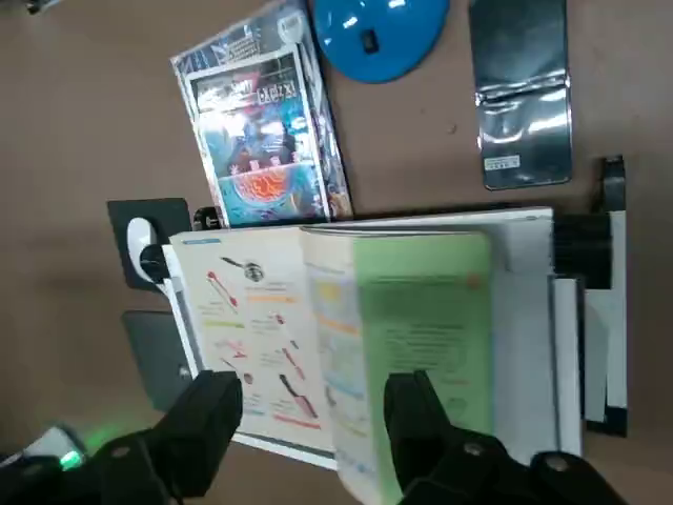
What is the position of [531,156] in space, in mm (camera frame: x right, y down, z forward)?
(170, -89, 359)

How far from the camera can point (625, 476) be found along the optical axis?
15.89 inches

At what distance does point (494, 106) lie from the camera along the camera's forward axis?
1.191ft

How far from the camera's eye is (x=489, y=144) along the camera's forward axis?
1.226 ft

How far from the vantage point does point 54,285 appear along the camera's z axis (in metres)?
0.897

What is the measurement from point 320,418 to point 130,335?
0.530 m

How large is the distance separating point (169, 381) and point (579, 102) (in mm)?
760

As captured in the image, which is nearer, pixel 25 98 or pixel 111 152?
pixel 111 152

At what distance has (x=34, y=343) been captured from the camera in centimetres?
104.7

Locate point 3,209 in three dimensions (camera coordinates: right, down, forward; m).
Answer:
(-0.764, -0.107, 0.917)

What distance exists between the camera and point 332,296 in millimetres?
316

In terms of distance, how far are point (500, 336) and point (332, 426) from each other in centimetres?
17.1

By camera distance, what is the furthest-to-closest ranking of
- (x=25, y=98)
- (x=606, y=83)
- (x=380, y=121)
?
(x=25, y=98), (x=380, y=121), (x=606, y=83)

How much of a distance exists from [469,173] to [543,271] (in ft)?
0.516

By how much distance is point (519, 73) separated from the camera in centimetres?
34.6

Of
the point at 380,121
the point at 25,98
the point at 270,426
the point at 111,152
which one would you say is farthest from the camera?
the point at 25,98

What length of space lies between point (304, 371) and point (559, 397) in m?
0.225

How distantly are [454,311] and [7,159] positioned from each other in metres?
0.988

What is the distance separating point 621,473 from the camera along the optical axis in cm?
40.5

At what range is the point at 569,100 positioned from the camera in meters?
0.335

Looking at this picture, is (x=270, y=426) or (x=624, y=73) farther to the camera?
(x=270, y=426)

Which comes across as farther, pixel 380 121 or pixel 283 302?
pixel 380 121

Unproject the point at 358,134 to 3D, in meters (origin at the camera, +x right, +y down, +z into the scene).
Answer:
(0.020, -0.134, 0.443)
